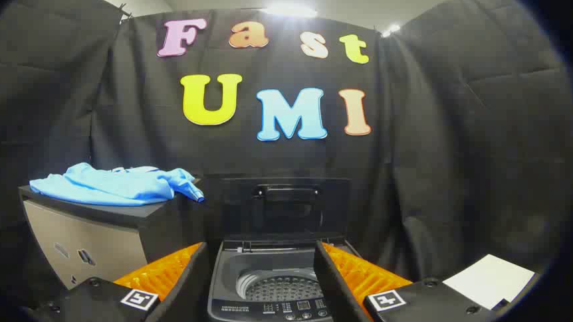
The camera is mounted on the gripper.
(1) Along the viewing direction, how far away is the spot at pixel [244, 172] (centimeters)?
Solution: 106.1
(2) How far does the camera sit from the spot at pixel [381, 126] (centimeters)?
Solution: 117.4
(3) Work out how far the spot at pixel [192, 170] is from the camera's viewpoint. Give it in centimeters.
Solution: 100.7
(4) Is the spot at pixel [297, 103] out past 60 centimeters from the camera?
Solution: Yes.
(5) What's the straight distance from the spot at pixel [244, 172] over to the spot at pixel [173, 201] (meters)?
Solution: 0.718
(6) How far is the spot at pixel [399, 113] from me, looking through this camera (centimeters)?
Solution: 110.2
